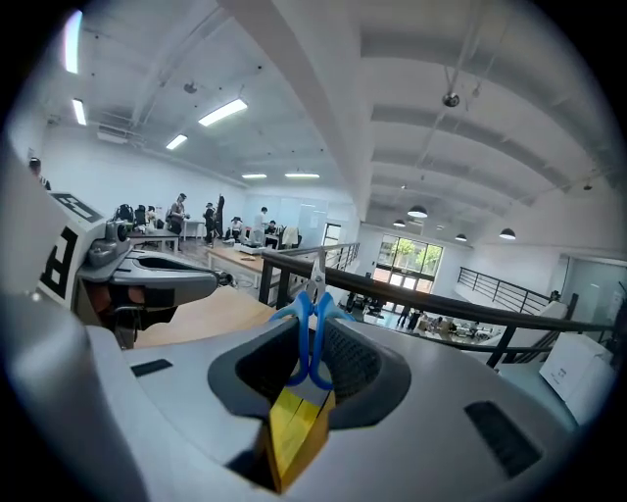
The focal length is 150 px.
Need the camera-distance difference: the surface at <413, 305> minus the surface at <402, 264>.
-5.47m.
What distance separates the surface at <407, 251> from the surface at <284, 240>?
5.51m.
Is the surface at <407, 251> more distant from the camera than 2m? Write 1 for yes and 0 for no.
1
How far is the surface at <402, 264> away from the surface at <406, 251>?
0.60m.
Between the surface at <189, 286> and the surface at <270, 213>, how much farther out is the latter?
5.70m.
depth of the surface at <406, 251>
5.93m.
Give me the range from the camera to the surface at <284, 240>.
3.16m.
